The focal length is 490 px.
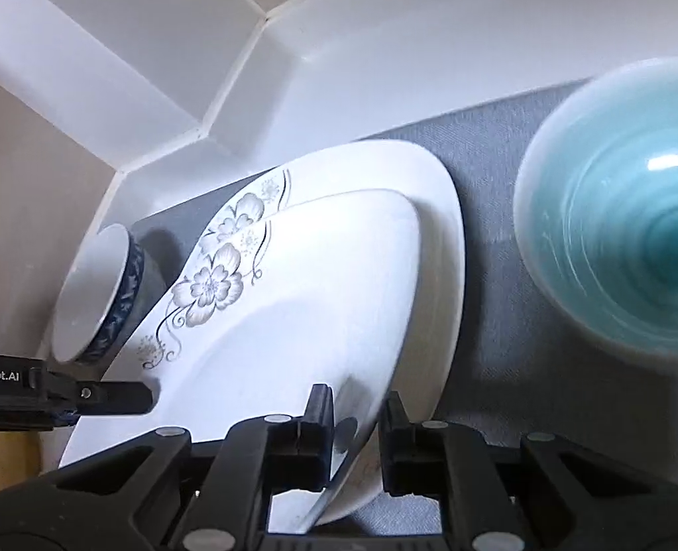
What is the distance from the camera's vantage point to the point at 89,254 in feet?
1.265

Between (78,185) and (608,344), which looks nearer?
(608,344)

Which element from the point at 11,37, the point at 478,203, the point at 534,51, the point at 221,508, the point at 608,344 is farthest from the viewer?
the point at 11,37

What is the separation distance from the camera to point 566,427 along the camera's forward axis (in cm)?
16.4

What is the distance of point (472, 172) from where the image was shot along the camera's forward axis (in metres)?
0.244

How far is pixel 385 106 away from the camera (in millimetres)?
327

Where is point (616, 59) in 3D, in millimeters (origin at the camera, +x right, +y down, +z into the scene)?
(152, -120, 227)

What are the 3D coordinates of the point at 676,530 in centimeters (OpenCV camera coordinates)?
(4.7, 3.5, 5.1)

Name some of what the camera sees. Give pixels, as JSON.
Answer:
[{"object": "held plate", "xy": [292, 328]}]

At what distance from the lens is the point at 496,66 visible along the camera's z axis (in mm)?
281

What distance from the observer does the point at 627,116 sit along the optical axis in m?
0.167

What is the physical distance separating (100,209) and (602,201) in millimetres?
429

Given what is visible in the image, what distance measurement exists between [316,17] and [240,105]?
106mm

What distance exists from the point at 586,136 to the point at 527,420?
0.112 metres

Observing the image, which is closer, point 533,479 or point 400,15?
point 533,479

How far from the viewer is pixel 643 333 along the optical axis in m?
0.156

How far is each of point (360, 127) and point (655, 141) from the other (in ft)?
0.674

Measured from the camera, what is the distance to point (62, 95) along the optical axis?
1.190ft
